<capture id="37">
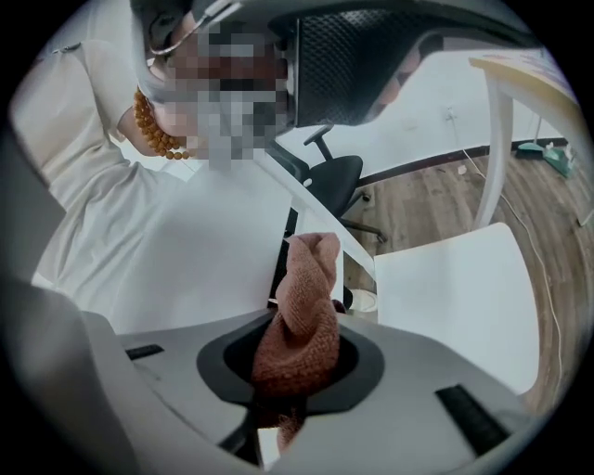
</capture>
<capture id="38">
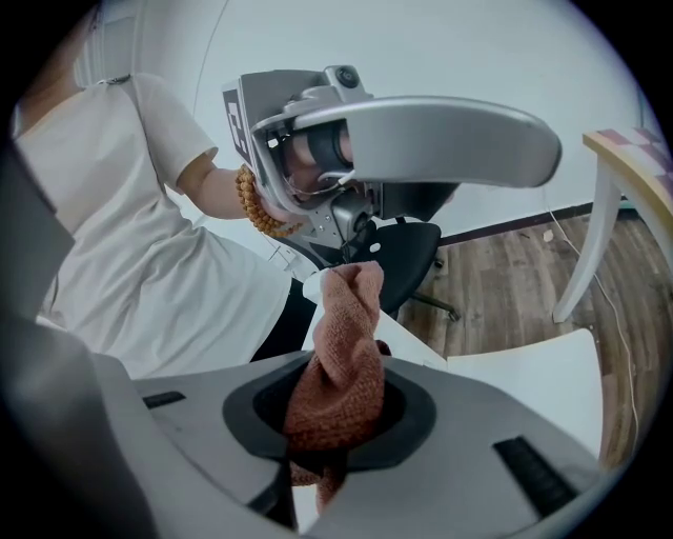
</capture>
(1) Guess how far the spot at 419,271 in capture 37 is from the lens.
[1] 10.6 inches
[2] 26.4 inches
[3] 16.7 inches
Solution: 1
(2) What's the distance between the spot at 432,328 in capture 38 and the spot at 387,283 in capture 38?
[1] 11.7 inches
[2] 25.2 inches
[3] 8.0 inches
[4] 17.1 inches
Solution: 4
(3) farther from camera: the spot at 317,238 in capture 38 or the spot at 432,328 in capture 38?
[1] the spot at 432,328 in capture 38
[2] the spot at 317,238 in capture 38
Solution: 1
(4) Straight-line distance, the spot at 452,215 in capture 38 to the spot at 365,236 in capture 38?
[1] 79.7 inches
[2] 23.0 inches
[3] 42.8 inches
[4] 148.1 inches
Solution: 2
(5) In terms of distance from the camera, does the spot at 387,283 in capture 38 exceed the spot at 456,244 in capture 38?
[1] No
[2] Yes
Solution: 1
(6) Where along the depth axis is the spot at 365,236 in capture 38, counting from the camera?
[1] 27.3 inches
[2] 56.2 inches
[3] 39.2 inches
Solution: 3
